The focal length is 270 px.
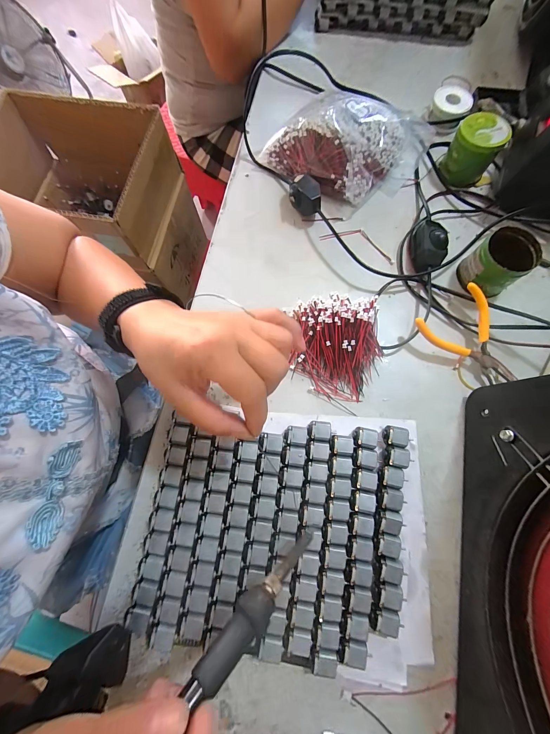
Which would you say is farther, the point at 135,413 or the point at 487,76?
the point at 487,76

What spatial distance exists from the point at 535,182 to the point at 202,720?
0.548m

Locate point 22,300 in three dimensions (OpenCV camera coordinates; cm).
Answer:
(-15.4, -4.0, 16.6)

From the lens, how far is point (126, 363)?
16.95 inches

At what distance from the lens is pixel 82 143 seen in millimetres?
513

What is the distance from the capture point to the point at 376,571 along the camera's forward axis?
24.7 centimetres

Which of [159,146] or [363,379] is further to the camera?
[159,146]

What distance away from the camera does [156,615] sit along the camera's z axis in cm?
23.7

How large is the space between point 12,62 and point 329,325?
1.865 metres

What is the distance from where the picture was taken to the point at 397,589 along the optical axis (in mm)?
241

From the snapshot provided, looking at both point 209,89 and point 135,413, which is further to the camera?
point 209,89

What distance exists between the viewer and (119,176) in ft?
1.884

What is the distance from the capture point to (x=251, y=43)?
0.459m

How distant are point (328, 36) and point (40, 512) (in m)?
0.741

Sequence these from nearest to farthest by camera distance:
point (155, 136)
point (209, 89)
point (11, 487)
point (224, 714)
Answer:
point (11, 487)
point (224, 714)
point (155, 136)
point (209, 89)

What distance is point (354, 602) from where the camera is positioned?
238 millimetres

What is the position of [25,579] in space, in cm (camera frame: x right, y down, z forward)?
(-15.9, 13.5, 17.4)

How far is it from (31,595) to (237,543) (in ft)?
0.472

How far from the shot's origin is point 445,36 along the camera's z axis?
0.444 m

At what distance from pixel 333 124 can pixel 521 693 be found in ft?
1.759

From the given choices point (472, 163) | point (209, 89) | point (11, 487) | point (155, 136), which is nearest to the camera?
point (11, 487)

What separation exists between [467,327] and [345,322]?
0.475 ft

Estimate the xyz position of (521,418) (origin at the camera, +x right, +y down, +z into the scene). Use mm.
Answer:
(212, 44, 234)
